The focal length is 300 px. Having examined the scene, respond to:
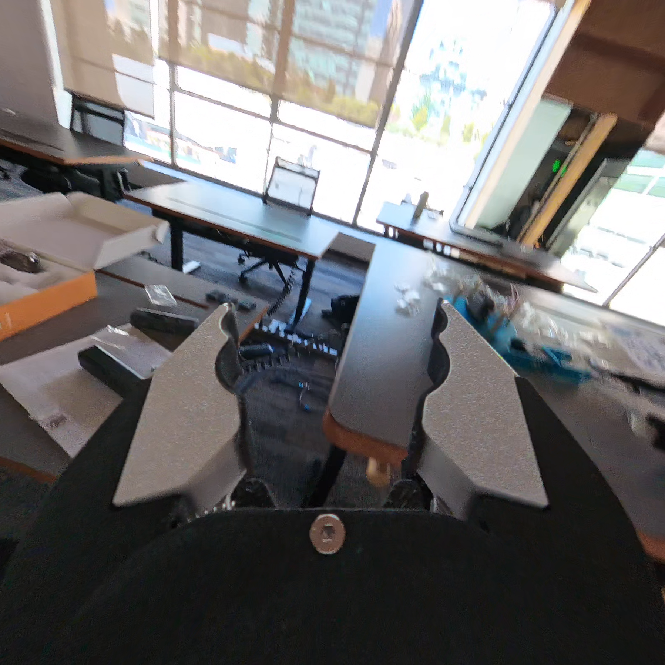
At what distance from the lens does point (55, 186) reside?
1.95m

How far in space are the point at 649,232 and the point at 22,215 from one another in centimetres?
505.3

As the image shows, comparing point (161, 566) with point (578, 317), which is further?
point (578, 317)

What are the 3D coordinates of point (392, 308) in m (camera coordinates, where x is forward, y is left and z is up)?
(0.545, -0.113, 0.047)

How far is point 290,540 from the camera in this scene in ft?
0.17

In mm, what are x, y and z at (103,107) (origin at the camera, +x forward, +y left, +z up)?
(2310, 1775, 1766)

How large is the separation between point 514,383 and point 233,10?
4.41 m

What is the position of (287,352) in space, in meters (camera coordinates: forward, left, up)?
(1.940, 0.284, -0.123)

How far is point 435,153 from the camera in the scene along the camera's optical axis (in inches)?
126.42

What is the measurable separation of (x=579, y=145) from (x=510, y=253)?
200.0 centimetres

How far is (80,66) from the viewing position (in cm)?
335.7

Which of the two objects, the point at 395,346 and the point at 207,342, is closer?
the point at 207,342

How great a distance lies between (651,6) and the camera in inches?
83.22

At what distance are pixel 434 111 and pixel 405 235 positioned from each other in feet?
7.87

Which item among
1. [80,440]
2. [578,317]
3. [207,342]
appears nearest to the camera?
[207,342]

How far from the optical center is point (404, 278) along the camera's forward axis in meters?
0.69

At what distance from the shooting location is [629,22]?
2.17 meters

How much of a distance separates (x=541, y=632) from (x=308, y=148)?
4.06 metres

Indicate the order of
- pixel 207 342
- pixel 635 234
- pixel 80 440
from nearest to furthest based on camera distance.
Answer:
pixel 207 342 → pixel 80 440 → pixel 635 234

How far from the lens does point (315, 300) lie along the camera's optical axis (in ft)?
9.09

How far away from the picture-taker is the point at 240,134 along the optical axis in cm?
350.8

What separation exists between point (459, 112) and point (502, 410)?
3930 millimetres
